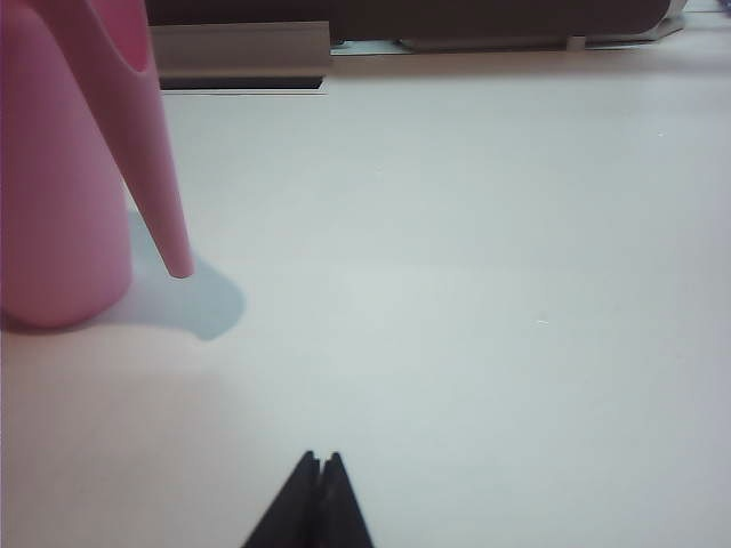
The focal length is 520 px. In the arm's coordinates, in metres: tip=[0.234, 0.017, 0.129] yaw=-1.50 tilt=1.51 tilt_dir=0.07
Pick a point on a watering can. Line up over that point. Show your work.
Watering can: pixel (63, 170)
Going straight down, the gripper lands: below the image
Gap right in the image: about -0.141 m
Gap up in the image: about 0.168 m
Image right, in the arm's axes = (cos(yaw), sin(yaw)) = (cos(-1.50), sin(-1.50)) = (0.071, -0.997)
Image up, in the arm's axes = (-sin(yaw), cos(yaw)) = (0.997, 0.071)
Move = gap right * image right + gap up * image up = -0.141 * (0.071, -0.997) + 0.168 * (0.997, 0.071) = (0.157, 0.153) m
New position = tip + move = (0.234, 0.017) + (0.157, 0.153) = (0.391, 0.170) m
Distance to move = sqrt(0.157^2 + 0.153^2) = 0.219 m
Lined up before the move (within 0.02 m)? 0.219 >= 0.02, so no
